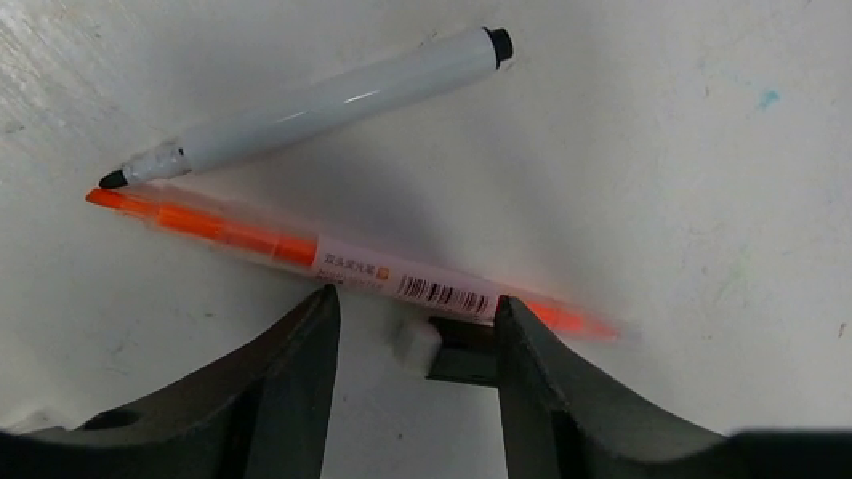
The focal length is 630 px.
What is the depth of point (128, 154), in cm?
12.5
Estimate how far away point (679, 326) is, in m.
0.196
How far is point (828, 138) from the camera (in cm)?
18.7
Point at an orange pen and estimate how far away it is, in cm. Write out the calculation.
Location: (457, 295)
Edge pixels: (95, 189), (602, 339)
Apparent span = sqrt((602 - 95)**2 + (339 - 189)**2) = 529 px
True span ~ 13.8 cm
Depth = focal length * true span / apparent span = 630 * 13.8 / 529 = 16.4 cm
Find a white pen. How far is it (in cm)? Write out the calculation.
Location: (442, 66)
Edge pixels: (100, 181), (511, 42)
Apparent span = sqrt((511 - 100)**2 + (181 - 42)**2) = 434 px
True span ~ 9.1 cm
Depth = focal length * true span / apparent span = 630 * 9.1 / 434 = 13.2 cm
